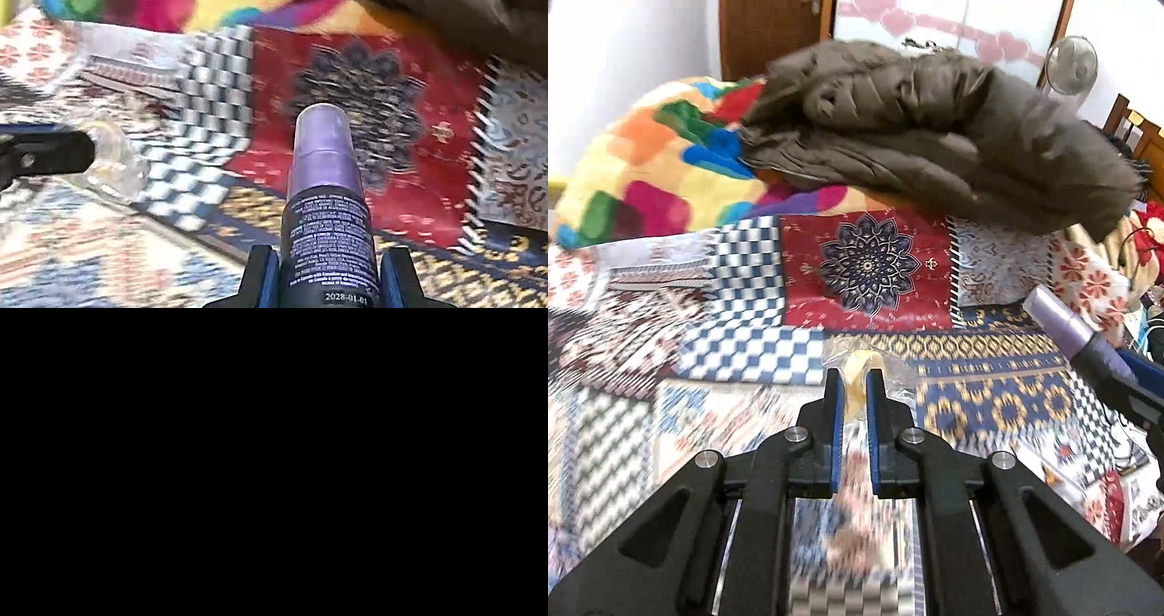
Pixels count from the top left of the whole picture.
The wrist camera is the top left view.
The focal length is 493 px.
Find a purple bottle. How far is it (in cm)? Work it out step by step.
Position in the image: (330, 245)
Endpoints: (280, 235), (371, 235)
Apparent size = 371 - 280 = 91 px
Real size: about 2.4 cm
Depth = focal length * real size / apparent size = 493 * 2.4 / 91 = 13.0 cm
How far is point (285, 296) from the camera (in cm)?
11.1
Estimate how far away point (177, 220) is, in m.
0.33
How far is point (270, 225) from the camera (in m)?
0.31
